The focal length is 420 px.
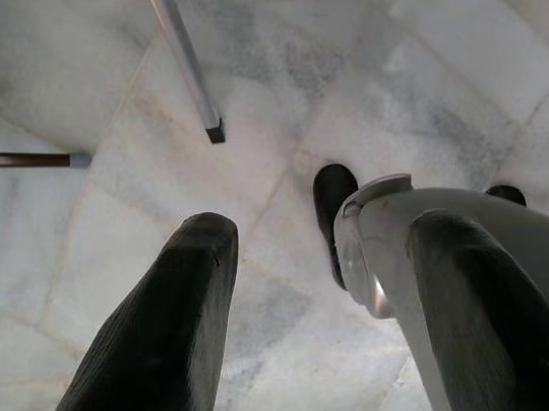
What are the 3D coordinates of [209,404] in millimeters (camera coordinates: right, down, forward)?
(-12, 36, 75)

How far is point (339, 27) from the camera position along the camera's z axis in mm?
586

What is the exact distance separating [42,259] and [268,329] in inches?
14.85

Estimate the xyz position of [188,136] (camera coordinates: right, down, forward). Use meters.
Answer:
(-0.129, -0.105, 0.630)

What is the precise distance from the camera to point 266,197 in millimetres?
633

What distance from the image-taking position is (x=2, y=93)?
643mm

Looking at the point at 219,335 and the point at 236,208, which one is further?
the point at 236,208

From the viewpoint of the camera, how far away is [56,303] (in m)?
0.681

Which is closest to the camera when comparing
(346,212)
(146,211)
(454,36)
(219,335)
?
(219,335)

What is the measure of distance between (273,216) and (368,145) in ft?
0.583

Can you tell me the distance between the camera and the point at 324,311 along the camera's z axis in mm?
642

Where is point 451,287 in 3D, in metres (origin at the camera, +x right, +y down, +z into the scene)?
(0.034, 0.016, 0.077)

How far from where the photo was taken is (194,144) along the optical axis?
631mm

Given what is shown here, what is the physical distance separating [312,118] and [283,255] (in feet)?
0.697

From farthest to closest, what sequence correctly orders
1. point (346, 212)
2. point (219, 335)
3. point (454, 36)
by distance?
point (454, 36), point (346, 212), point (219, 335)

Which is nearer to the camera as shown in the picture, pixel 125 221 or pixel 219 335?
pixel 219 335

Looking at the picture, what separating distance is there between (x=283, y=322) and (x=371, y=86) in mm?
383

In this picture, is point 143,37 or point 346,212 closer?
point 346,212

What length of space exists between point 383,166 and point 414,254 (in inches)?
21.00

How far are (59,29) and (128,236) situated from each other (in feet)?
1.058

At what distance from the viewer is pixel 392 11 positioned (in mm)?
577

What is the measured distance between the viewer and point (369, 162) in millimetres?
611

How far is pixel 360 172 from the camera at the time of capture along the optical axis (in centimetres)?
61.7
